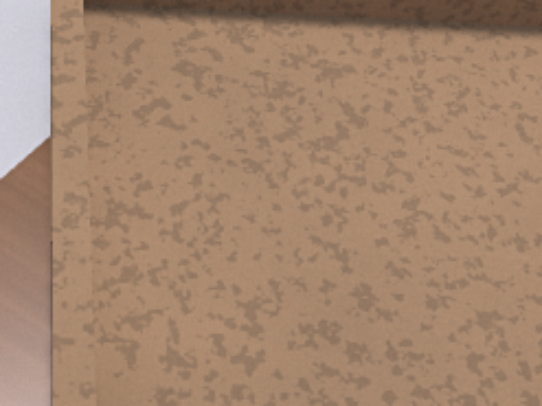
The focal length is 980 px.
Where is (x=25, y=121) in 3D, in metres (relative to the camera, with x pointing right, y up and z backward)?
(-0.057, 0.019, -0.224)

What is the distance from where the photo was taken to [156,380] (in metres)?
0.184

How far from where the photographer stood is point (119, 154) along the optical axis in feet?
0.712

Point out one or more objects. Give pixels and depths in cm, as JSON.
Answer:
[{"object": "tray", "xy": [477, 317], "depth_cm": 20.8}]

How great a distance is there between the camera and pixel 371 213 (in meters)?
0.220

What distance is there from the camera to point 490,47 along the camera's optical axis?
265 millimetres

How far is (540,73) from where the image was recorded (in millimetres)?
262

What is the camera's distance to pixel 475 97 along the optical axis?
25.1 cm

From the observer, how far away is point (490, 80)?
257 mm

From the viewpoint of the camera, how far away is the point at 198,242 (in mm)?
206

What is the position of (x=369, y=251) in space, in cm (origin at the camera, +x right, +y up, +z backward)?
(2.1, -1.1, -21.4)
